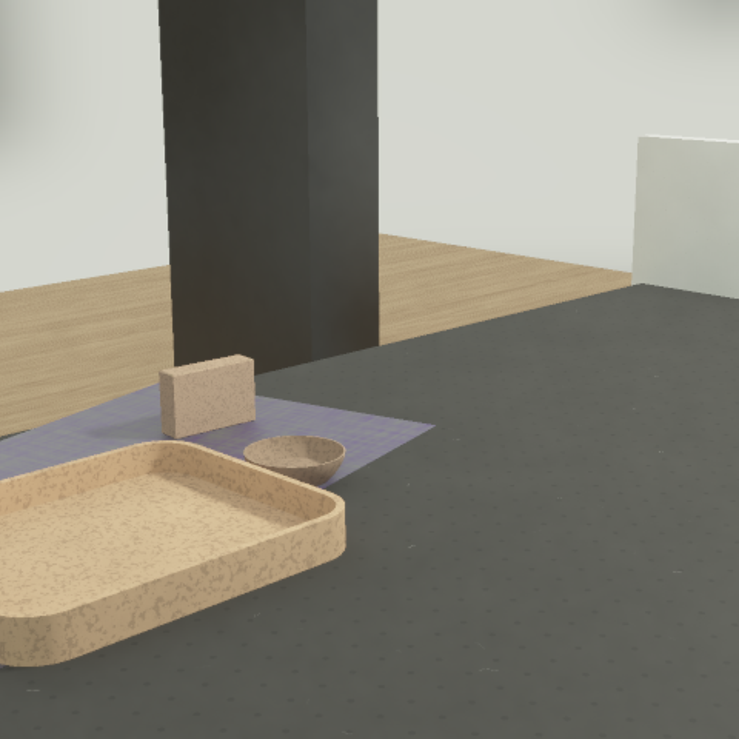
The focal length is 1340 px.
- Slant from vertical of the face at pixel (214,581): 0°
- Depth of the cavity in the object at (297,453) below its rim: 12 millimetres
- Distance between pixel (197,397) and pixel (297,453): 91 millimetres
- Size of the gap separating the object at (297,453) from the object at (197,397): 77 millimetres
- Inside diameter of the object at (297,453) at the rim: 58 millimetres
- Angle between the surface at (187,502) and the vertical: 90°
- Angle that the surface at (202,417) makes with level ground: 90°
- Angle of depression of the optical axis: 15°
